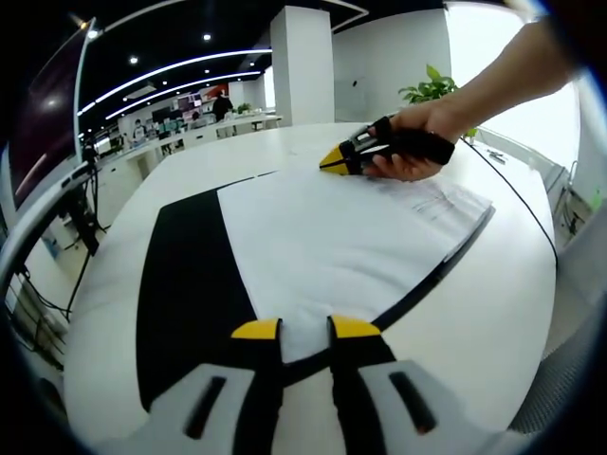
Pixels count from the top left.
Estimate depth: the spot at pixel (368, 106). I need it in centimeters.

265.2

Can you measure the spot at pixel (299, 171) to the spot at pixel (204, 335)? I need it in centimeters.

29.1

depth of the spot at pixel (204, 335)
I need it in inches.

4.4

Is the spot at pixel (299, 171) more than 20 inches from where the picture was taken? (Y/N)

N

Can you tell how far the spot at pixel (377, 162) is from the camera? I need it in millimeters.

242

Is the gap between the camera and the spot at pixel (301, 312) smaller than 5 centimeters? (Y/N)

N

